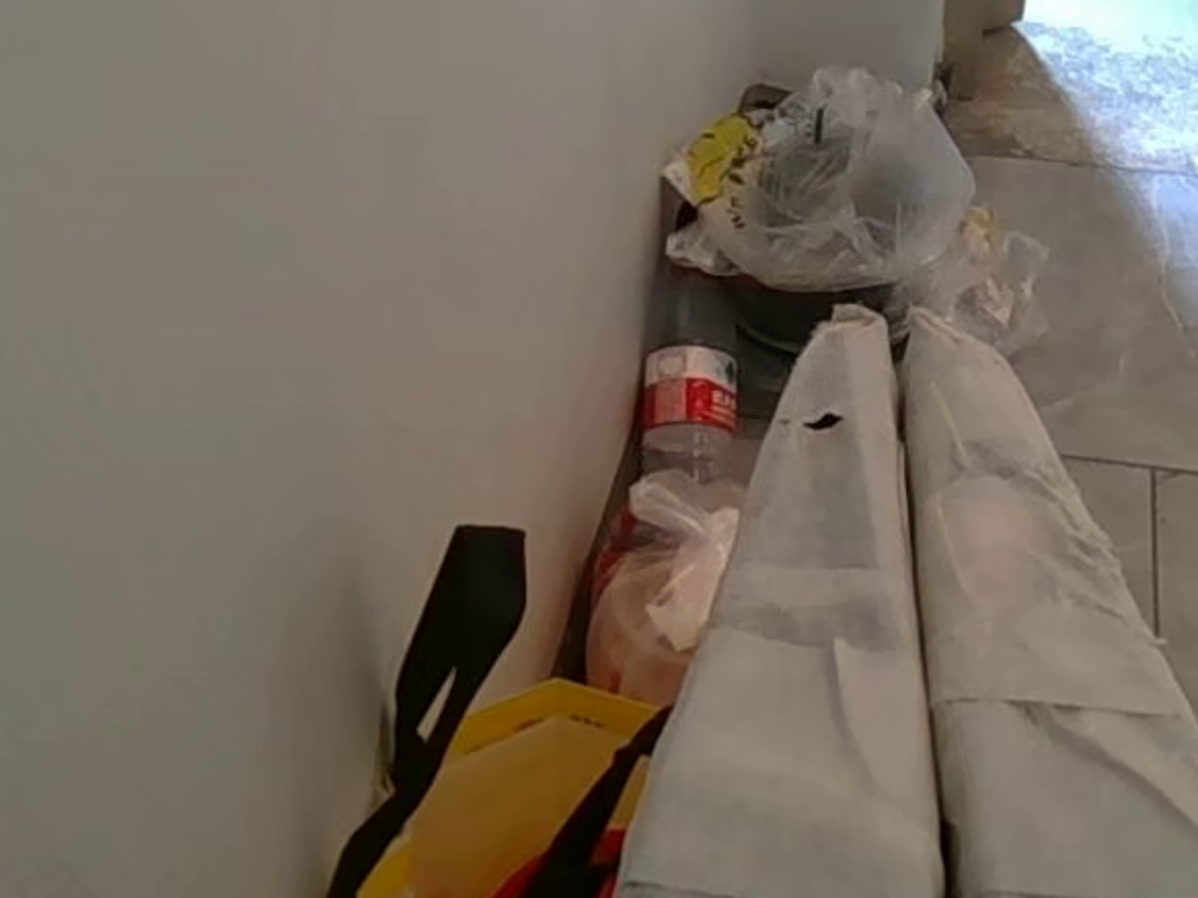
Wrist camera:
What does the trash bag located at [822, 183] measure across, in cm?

20.9 cm

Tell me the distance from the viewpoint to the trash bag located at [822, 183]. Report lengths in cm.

93.2 cm

